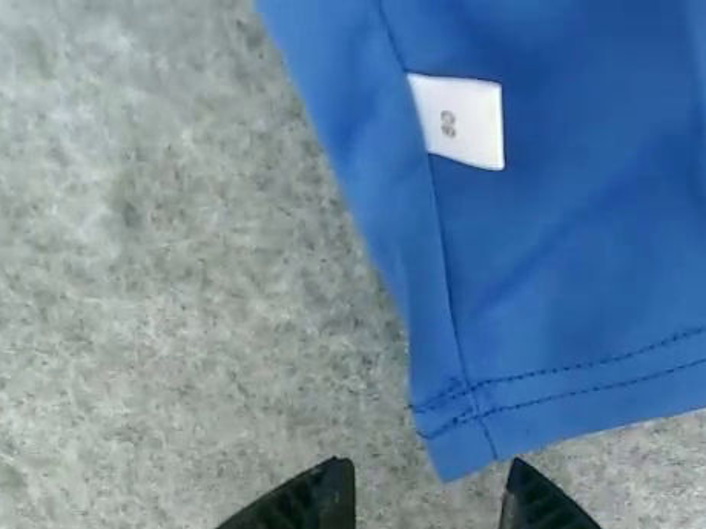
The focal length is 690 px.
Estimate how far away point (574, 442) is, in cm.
18.1
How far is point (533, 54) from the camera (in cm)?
11.4
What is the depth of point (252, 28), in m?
0.139
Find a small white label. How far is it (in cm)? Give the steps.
Location: (461, 115)
Opposite edges: (456, 78), (456, 160)
Apparent size = 160 − 78 = 82 px
Actual size ≈ 1.3 cm
Distance from the camera = focal length × actual size / apparent size = 690 × 1.3 / 82 = 10.9 cm
